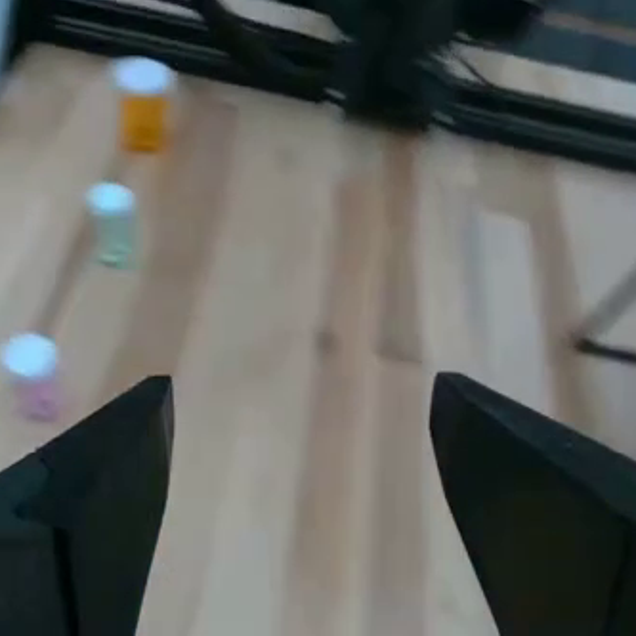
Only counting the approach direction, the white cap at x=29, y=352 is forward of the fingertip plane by 20.9 centimeters.
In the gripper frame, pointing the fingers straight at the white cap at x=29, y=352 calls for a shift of 13.1 centimeters left and 9.3 centimeters down.
